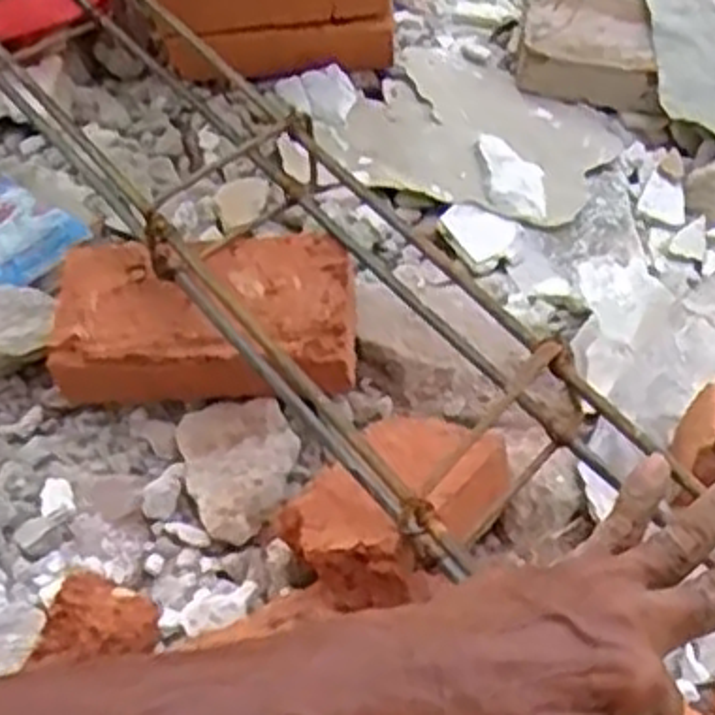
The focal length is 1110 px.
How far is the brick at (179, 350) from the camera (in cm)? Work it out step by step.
Endpoints: (50, 329), (355, 315)
Physical size ≈ 17.3 cm
Size in the image = √((355 - 50)² + (329 - 315)²) = 305 px
Distance from the camera = focal length × physical size / size in the image = 1110 × 17.3 / 305 = 63.0 cm
